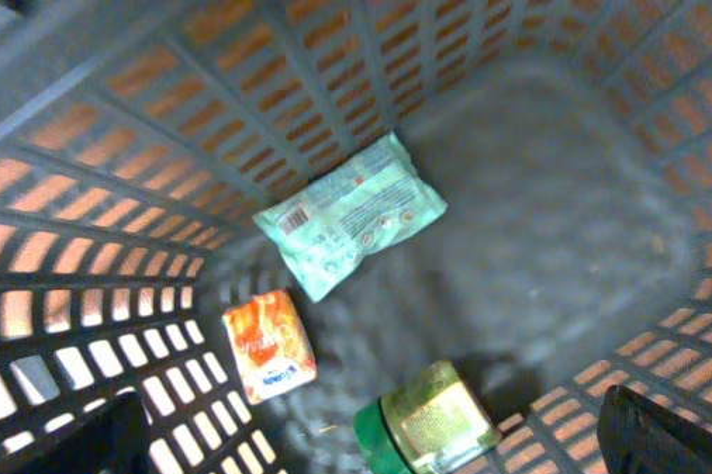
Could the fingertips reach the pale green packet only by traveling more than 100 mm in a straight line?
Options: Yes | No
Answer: Yes
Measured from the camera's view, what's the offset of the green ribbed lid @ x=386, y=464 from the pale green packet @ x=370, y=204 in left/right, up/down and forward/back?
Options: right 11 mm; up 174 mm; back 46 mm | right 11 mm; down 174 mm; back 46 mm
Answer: right 11 mm; down 174 mm; back 46 mm
